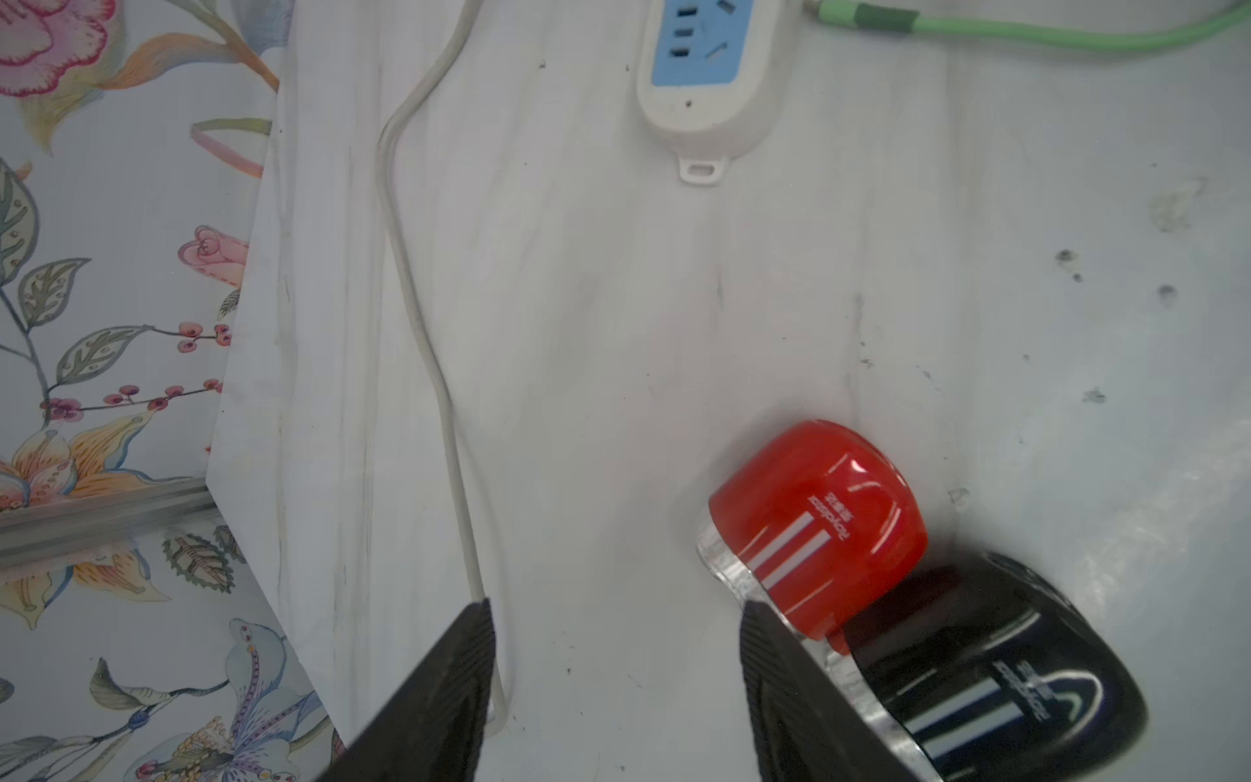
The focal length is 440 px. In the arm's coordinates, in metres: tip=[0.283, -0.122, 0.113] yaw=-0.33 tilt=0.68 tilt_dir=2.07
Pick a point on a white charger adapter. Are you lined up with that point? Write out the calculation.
White charger adapter: pixel (714, 58)
Going straight down, the gripper lands at: (721, 528)
Offset right in the picture: about -0.003 m
Offset up in the picture: about 0.152 m
Picture right, in the arm's axes = (cos(yaw), sin(yaw)) = (cos(-0.33), sin(-0.33)) = (0.946, -0.324)
Picture up, in the arm's axes = (-sin(yaw), cos(yaw)) = (0.324, 0.946)
Move = offset right * picture right + offset up * picture up = -0.003 * (0.946, -0.324) + 0.152 * (0.324, 0.946) = (0.046, 0.145) m
Target = tip + move = (0.283, -0.122) + (0.046, 0.145) = (0.329, 0.023) m
Length of the move = sqrt(0.046^2 + 0.145^2) = 0.152 m
Lined up (within 0.02 m)? 0.152 >= 0.02, so no
